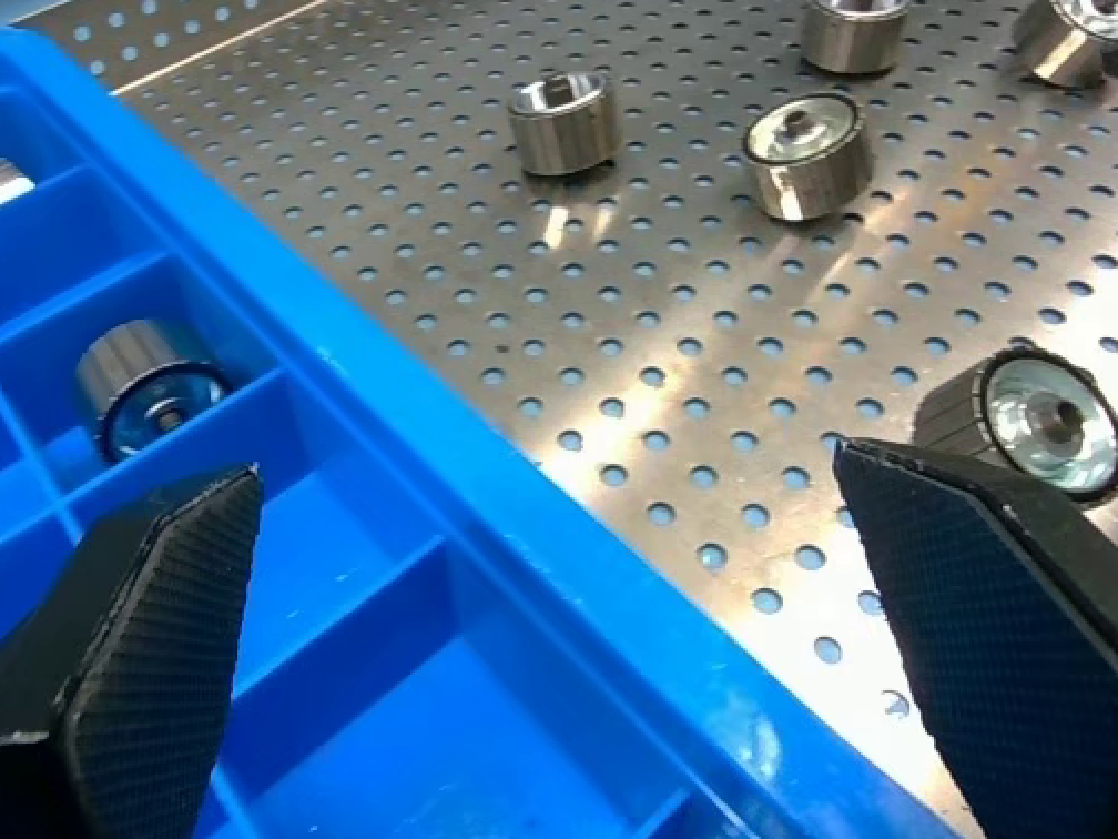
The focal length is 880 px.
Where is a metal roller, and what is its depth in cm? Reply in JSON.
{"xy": [806, 149], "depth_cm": 27.9}
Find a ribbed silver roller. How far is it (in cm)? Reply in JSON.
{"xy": [1032, 411], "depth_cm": 21.1}
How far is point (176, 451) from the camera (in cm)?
17.8
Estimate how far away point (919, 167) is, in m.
0.294
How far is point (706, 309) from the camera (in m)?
0.264
